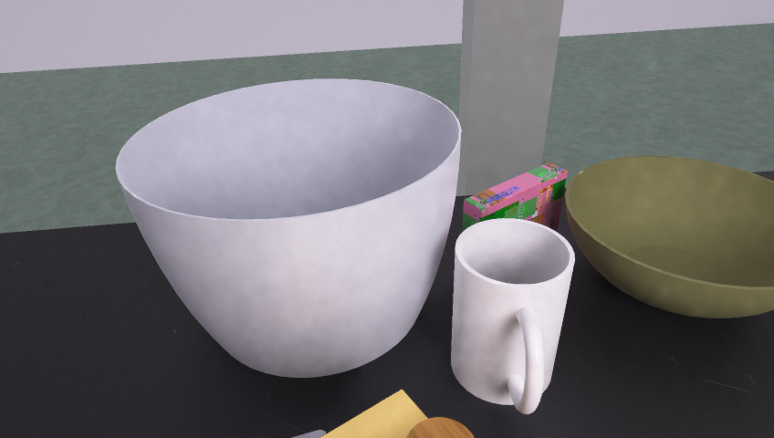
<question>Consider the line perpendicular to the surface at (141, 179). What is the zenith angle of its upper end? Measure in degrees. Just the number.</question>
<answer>87</answer>
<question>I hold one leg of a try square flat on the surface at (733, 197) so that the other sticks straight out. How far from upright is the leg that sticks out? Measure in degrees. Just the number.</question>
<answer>67</answer>
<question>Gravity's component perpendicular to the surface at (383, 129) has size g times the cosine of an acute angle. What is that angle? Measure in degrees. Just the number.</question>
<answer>85</answer>
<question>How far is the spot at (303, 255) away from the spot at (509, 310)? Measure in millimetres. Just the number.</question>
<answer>123</answer>
